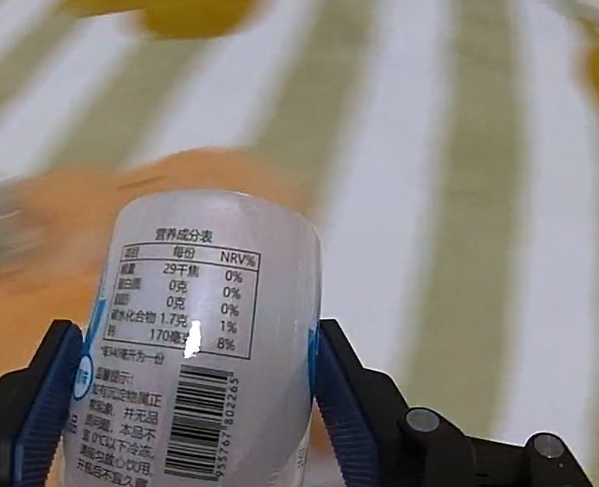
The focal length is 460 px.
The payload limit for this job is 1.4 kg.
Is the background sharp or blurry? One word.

Blurry

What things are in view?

A white bottle or can with a printed label, dark gripper fingers, a striped cloth, and some blurry orange and yellow objects.

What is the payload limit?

1.4 kg

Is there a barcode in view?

Yes, there is a barcode in view.

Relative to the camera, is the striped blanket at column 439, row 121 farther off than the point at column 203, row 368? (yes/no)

yes

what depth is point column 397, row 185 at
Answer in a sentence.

The range from the camera to point column 397, row 185 is 300 millimetres.

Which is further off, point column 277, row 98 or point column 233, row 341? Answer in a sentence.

Of point column 277, row 98 and point column 233, row 341, the one farther from the camera is point column 277, row 98.

